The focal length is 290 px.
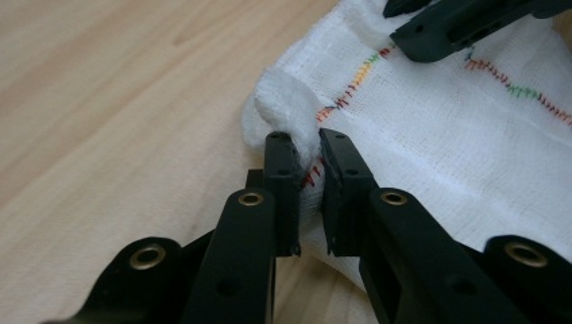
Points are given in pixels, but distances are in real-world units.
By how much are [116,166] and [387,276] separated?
110 mm

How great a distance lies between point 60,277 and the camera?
103 millimetres

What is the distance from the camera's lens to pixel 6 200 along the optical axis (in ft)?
0.369

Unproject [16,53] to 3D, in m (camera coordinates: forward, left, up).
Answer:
(0.138, 0.128, 0.052)

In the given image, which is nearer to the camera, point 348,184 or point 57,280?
point 348,184

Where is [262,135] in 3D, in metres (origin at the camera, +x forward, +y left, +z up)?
(0.105, 0.009, 0.010)

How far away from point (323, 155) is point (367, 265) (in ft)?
0.117

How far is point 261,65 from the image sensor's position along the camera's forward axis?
0.469ft

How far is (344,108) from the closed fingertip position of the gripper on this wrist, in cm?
2.5

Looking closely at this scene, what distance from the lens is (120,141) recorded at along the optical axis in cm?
12.4

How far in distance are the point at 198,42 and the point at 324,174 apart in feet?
0.331

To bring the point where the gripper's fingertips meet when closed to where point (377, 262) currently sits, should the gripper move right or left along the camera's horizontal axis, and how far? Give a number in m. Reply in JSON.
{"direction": "right", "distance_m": 0.017}

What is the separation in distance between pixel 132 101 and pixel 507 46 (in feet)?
0.593

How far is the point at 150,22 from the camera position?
15.0 centimetres

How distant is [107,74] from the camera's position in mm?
136

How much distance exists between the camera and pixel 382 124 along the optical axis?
4.44 inches

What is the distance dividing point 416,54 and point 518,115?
5.4 centimetres

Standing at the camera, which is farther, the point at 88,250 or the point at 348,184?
the point at 88,250

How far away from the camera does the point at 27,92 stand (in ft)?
0.429

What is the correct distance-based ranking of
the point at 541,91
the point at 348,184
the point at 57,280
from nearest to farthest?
the point at 348,184, the point at 57,280, the point at 541,91

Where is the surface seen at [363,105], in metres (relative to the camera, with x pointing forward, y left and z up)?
(0.114, -0.030, 0.022)

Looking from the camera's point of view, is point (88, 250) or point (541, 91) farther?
point (541, 91)

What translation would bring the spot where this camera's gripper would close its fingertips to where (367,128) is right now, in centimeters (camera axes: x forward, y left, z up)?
(0.4, -2.6, 0.8)

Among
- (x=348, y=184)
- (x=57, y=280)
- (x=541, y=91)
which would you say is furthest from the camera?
(x=541, y=91)

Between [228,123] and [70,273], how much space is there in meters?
0.081

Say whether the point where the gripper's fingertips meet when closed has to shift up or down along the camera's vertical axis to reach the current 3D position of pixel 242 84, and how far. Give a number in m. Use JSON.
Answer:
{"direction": "up", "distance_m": 0.032}

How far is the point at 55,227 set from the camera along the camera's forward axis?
109 millimetres
